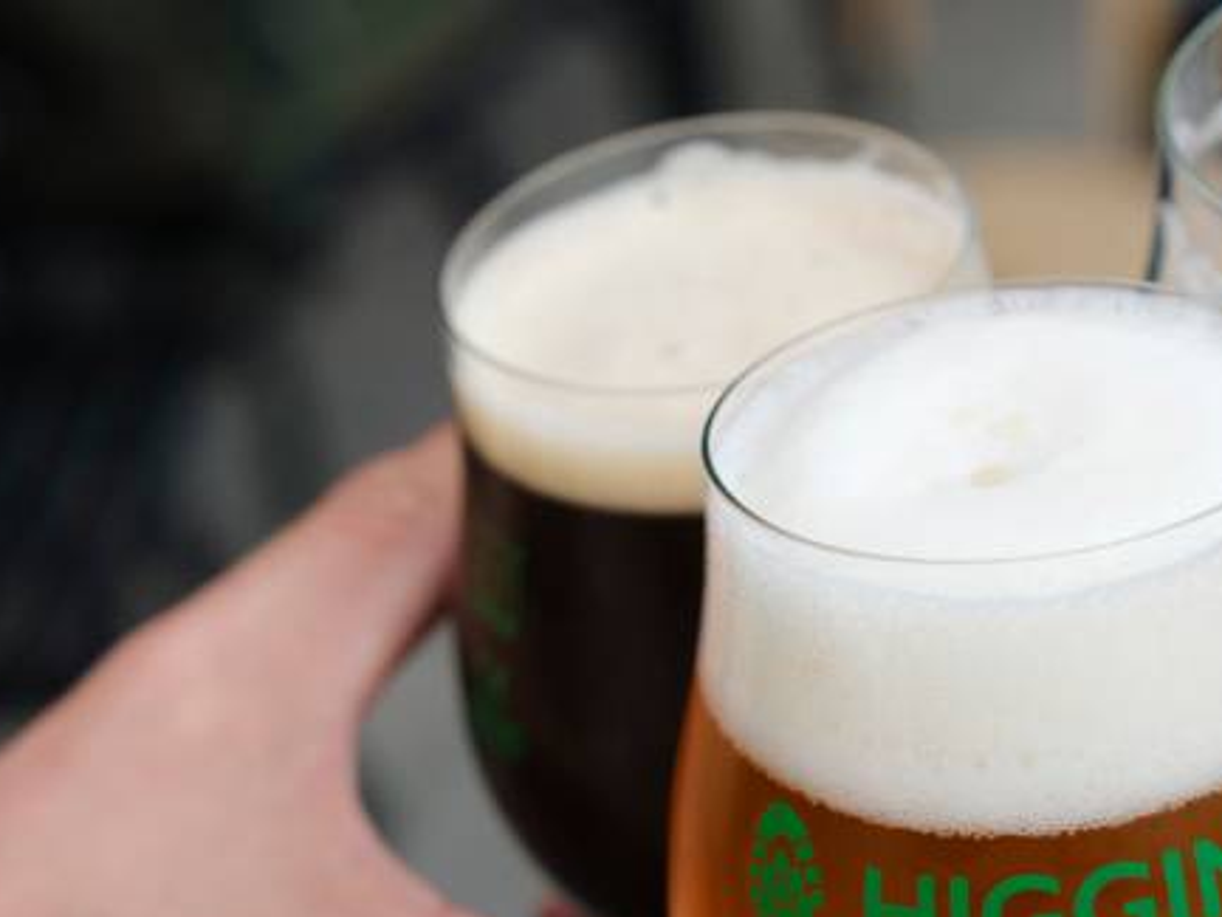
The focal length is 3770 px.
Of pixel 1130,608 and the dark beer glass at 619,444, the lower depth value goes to pixel 1130,608.
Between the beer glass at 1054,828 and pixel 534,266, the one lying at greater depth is pixel 534,266.
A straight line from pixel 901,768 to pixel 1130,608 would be 3.0 cm long.
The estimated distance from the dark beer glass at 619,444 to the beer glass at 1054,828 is 11.1 cm.
